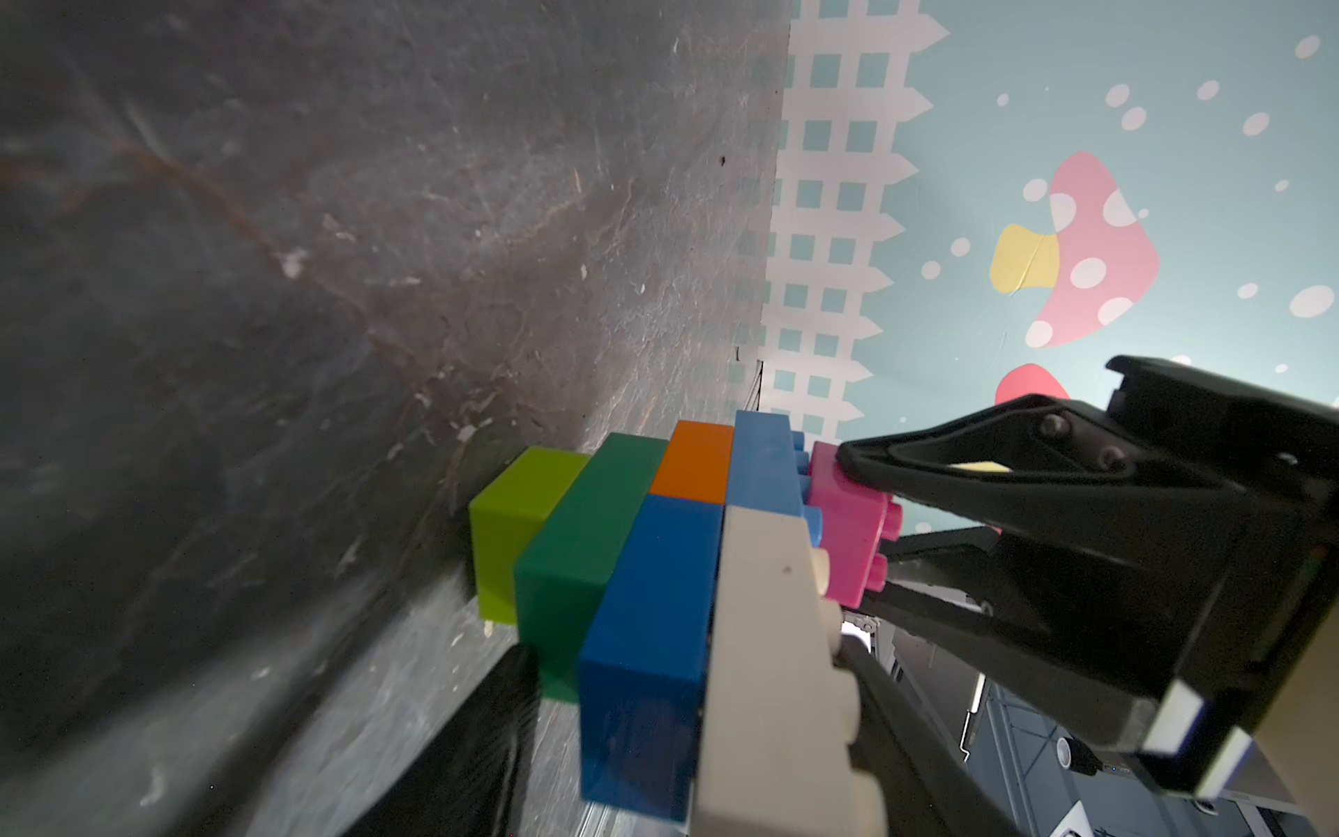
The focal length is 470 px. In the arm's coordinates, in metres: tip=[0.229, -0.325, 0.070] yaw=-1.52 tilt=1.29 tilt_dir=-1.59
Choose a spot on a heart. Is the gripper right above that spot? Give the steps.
Heart: at (623, 551)
Going straight down, the gripper lands at: (569, 639)
Offset right in the image ≈ 0.015 m
Offset up in the image ≈ 0.011 m
Image right, in the arm's axes = (cos(yaw), sin(yaw)) = (cos(-1.52), sin(-1.52)) = (0.051, -0.999)
Image up, in the arm's axes = (-sin(yaw), cos(yaw)) = (0.999, 0.051)
Move = offset right × image right + offset up × image up = 0.015 × (0.051, -0.999) + 0.011 × (0.999, 0.051) = (0.012, -0.014) m
Target = tip + move = (0.229, -0.325) + (0.012, -0.014) = (0.241, -0.339) m
Distance to move = √(0.012² + (-0.014)²) = 0.018 m
Lined up (within 0.02 m)? 0.018 < 0.02, so yes
